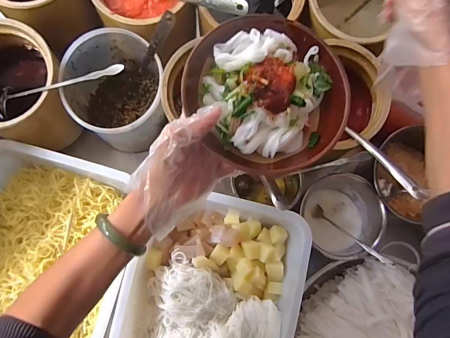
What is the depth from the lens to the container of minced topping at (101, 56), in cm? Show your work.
Edges: (115, 27), (115, 149)
Real span parallel to the image plane ≈ 19.7 cm
Span in the image = 149 − 27 = 122 px
Focal length ≈ 340 px
Distance = focal length × real span / span in the image = 340 × 19.7 / 122 = 54.9 cm
